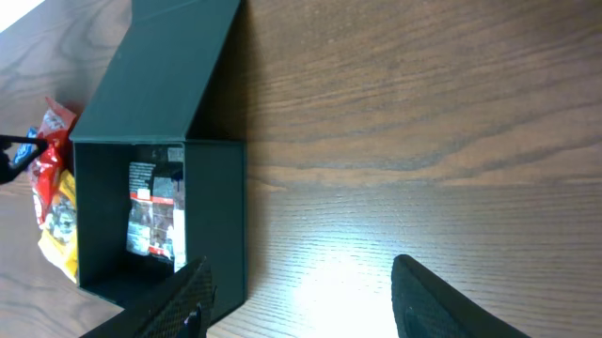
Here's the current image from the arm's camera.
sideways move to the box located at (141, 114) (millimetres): 158 to the left
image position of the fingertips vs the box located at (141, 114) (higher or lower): lower
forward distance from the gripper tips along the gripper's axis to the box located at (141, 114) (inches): 8.9
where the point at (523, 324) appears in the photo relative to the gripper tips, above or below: below
